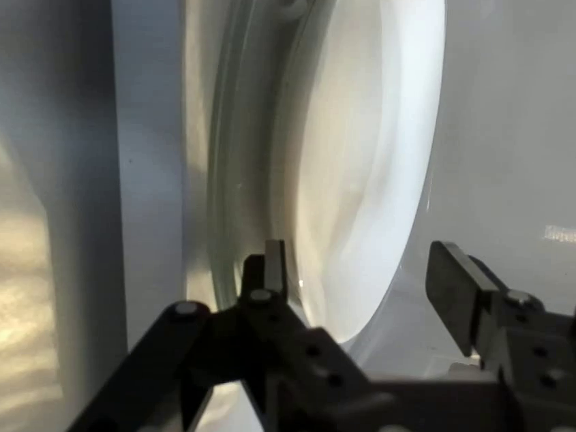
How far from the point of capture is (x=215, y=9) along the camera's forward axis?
0.13 metres

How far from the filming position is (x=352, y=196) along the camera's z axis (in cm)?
23.1

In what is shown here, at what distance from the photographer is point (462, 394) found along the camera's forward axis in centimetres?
8.9

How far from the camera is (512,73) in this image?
33.3 cm

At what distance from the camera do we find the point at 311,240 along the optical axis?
0.641ft

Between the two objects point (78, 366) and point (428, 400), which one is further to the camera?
point (78, 366)

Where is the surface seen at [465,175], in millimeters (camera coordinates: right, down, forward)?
(136, -31, 366)

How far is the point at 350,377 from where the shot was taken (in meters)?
0.09

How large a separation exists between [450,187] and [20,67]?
320mm

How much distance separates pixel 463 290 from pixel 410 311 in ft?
0.75

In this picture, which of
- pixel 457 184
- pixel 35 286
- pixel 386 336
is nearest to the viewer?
pixel 35 286

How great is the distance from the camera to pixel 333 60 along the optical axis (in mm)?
185

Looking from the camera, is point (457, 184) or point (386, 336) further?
point (457, 184)

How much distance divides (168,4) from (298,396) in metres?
0.10

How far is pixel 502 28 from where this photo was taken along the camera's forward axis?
0.33 meters

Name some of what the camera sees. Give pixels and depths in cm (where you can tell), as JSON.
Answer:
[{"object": "pale grey inner wall", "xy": [572, 135], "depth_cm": 32.6}, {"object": "glass turntable", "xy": [228, 170]}]

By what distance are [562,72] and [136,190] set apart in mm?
303

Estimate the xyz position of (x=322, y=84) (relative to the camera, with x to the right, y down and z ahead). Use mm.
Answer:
(13, -50, 179)
